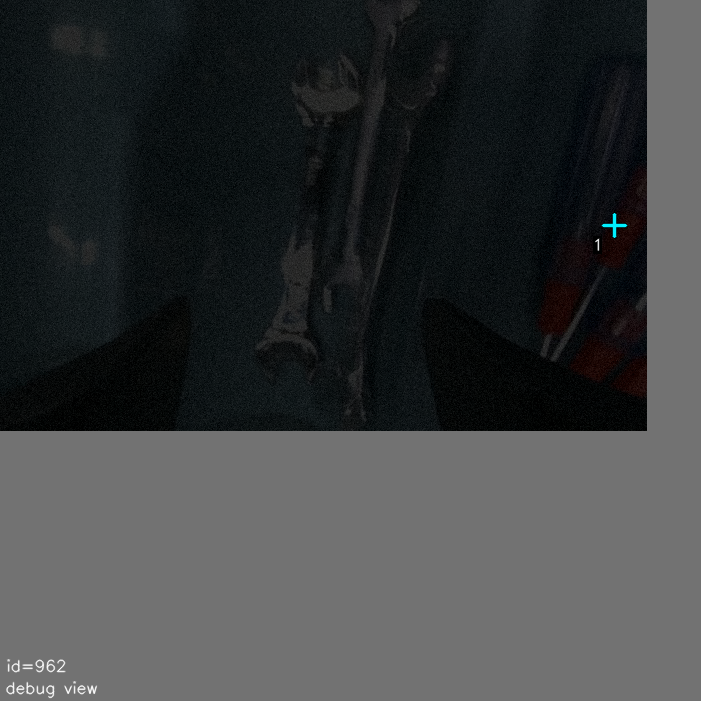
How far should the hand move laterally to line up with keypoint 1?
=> 114 millimeters right
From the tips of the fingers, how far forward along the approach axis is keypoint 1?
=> 47 millimeters
